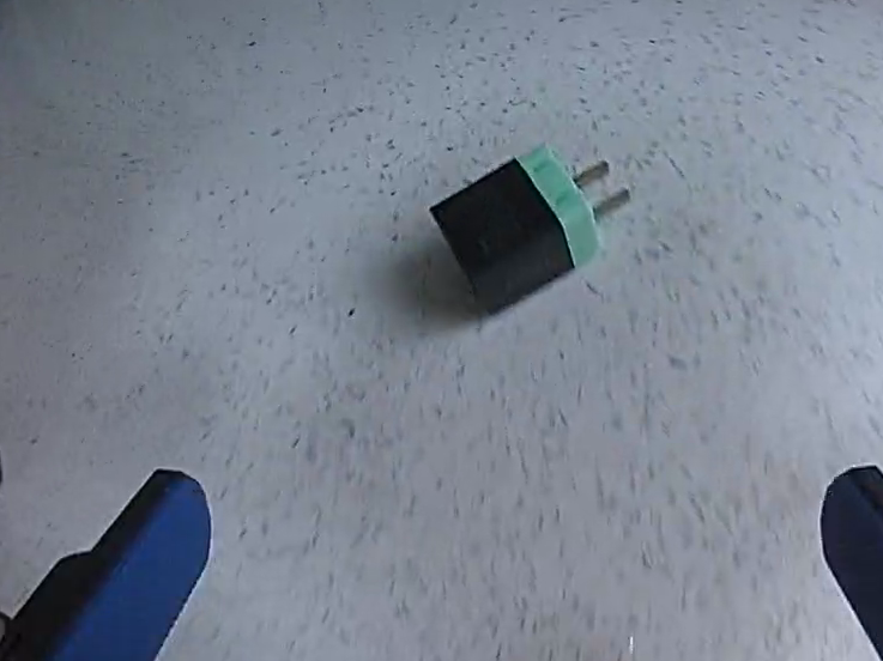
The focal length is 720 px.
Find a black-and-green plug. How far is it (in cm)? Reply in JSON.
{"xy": [522, 229], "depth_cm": 18.6}
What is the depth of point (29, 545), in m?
0.201
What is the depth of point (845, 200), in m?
0.206
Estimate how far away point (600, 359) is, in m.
0.200
